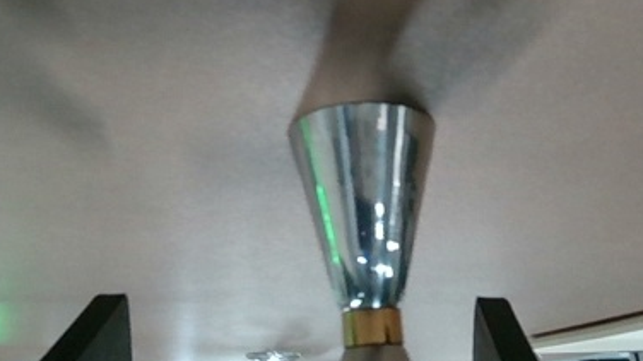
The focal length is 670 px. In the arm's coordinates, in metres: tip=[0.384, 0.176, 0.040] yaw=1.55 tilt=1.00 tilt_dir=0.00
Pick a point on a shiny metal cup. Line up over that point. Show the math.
Shiny metal cup: at (361, 153)
Going straight down, the gripper lands at: (295, 145)
Error right in the image ≈ 0.018 m
Error up in the image ≈ 0.021 m
Image right, in the arm's axes = (cos(yaw), sin(yaw)) = (cos(1.55), sin(1.55)) = (0.021, 1.000)
Image up, in the arm's axes = (-sin(yaw), cos(yaw)) = (-1.000, 0.021)
Move = error right × image right + error up × image up = 0.018 × (0.021, 1.000) + 0.021 × (-1.000, 0.021) = (-0.021, 0.018) m
Goal = tip + move = (0.384, 0.176) + (-0.021, 0.018) = (0.363, 0.194) m
Length of the move = √((-0.021)² + 0.018²) = 0.028 m
Lined up before the move (within 0.02 m)? 0.028 ≥ 0.02, so no
